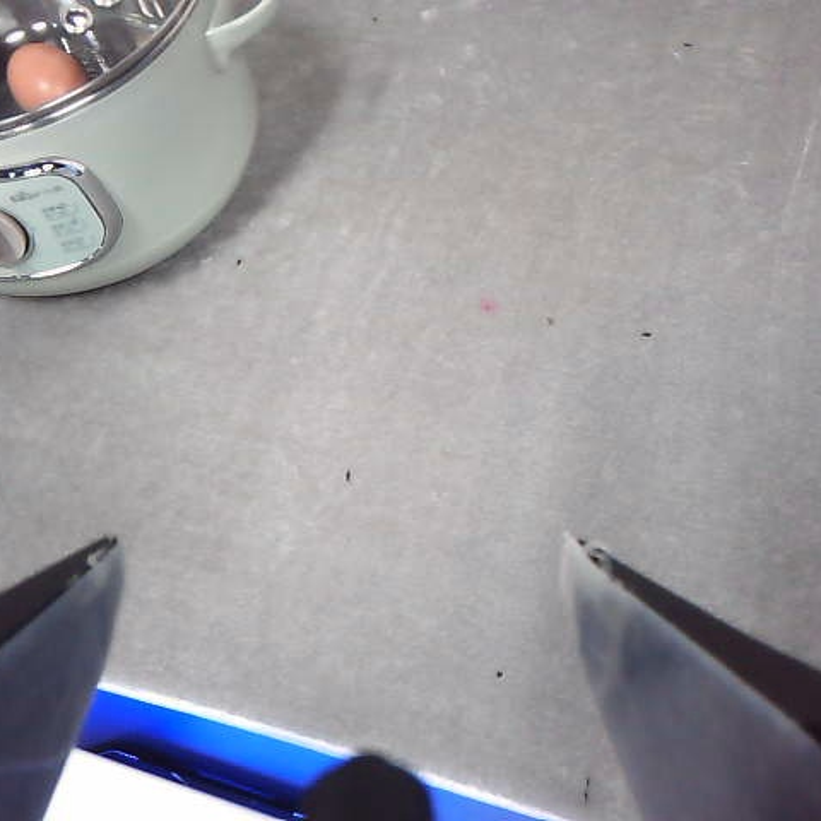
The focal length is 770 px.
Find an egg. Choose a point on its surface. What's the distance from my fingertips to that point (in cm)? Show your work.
Where the fingertips would meet: at (356, 556), depth ~ 13.4 cm
Egg: at (41, 72), depth ~ 45.4 cm
Forward = object depth - fingertip depth = 45.4 - 13.4 = 32.0 cm
Right of the fingertips ~ -18.5 cm
Down from the fingertips ~ -22.3 cm
Total distance = sqrt(forward**2 + right**2 + down**2) = sqrt(32.0**2 + (-18.5)**2 + (-22.3)**2) = 43.2 cm
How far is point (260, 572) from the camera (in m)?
0.390
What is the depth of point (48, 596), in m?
0.102
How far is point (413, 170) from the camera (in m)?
0.505
